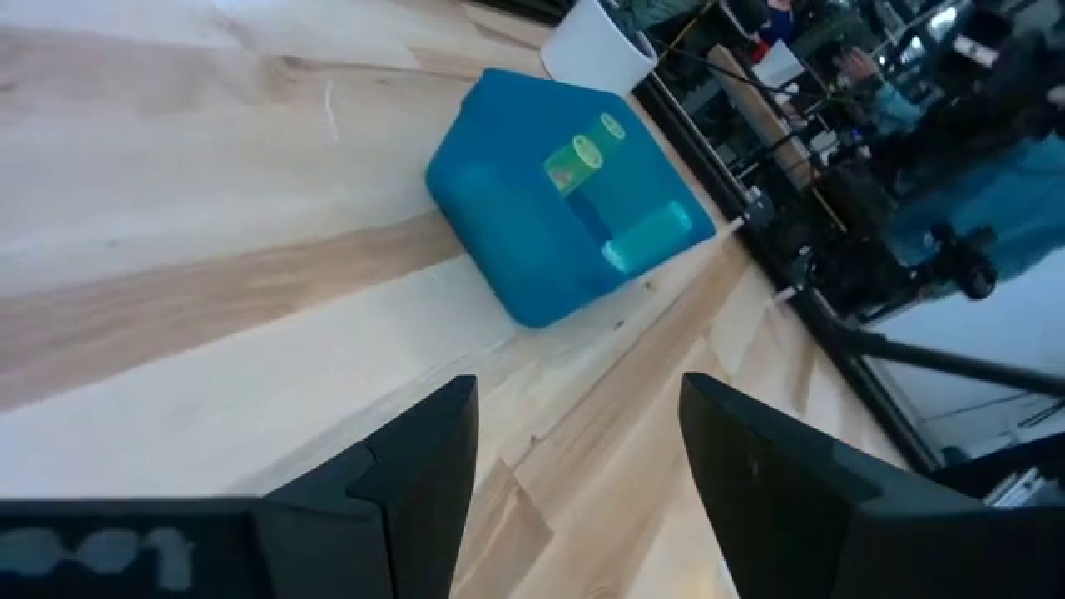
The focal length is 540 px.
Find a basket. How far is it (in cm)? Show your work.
Position in the image: (549, 217)
Edge pixels: (482, 72), (621, 283)
Apparent size = √((621 - 482)² + (283 - 72)²) = 253 px
True size ≈ 12.1 cm
Distance = focal length · true size / apparent size = 540 · 12.1 / 253 = 25.8 cm
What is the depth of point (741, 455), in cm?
7.9
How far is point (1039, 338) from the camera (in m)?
3.046
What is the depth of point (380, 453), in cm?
7.2
